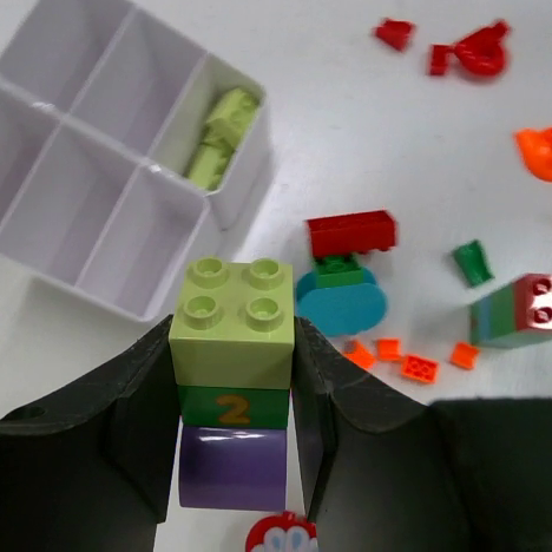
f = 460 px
Input: What's the grasp width for the lime green brick seen at (232, 324) (centimetres)? Digits only.
Output: 3.2
Input: I want to know how far the purple brick seen at (232, 468) is from the camera. [centimetres] Digits only.
Output: 13.2
Input: Camera-wise, the white six-compartment tray or the lime green brick seen at (232, 324), which is closer?
Output: lime green brick
